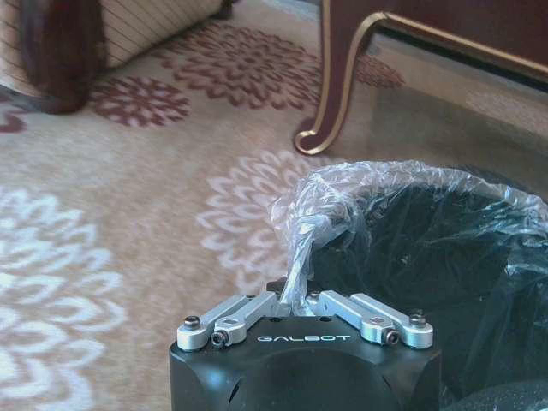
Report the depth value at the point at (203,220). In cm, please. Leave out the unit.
56.6
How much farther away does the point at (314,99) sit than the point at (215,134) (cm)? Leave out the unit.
22.0
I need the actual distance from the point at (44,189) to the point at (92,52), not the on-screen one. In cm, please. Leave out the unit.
30.3
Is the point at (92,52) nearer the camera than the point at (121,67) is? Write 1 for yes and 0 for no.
1
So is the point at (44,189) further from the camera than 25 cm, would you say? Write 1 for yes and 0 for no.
1
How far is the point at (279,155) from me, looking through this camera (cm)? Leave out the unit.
74.0
